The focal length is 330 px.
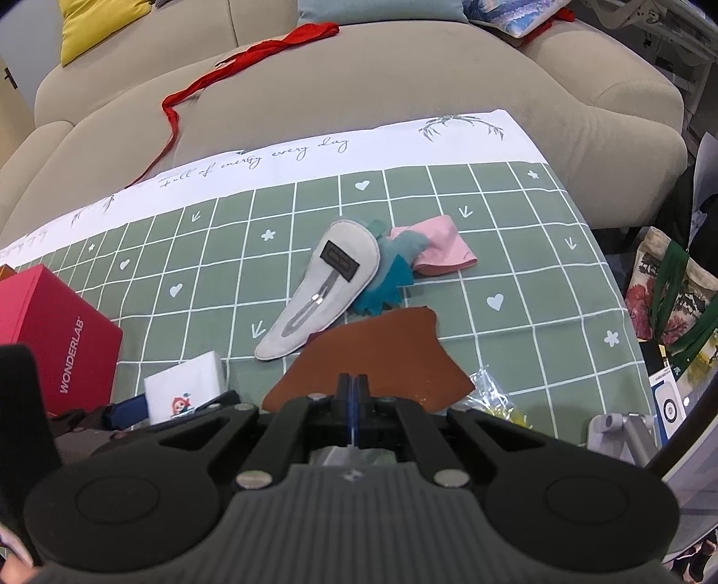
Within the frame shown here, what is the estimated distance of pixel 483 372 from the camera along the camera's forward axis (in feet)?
0.73

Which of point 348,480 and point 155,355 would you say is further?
point 155,355

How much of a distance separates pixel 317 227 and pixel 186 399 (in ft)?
0.62

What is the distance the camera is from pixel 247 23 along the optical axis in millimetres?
716

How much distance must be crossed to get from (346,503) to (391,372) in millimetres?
152

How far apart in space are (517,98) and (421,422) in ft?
1.78

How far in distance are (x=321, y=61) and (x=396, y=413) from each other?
25.10 inches

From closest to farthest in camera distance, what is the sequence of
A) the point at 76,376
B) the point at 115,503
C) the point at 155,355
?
the point at 115,503, the point at 76,376, the point at 155,355

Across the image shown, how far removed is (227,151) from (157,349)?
0.30 meters

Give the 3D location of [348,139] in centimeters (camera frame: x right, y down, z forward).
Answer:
(-0.6, -19.7, 37.7)

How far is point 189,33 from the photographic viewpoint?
0.70m

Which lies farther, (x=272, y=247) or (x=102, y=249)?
(x=102, y=249)

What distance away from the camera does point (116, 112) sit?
0.65 m

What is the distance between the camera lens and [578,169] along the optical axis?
44.4 cm

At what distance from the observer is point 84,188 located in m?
0.47

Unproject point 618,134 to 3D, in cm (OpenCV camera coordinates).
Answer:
(46.8, -29.7, 40.0)

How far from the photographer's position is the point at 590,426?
0.18 m

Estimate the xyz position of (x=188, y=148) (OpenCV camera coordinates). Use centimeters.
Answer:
(-26.7, -24.9, 45.9)

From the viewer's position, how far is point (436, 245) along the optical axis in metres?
0.25

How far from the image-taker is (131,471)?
51 mm

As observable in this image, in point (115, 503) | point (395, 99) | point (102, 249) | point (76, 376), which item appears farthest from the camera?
point (395, 99)

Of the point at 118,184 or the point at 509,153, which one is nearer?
the point at 509,153

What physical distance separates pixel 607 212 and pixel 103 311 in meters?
0.82
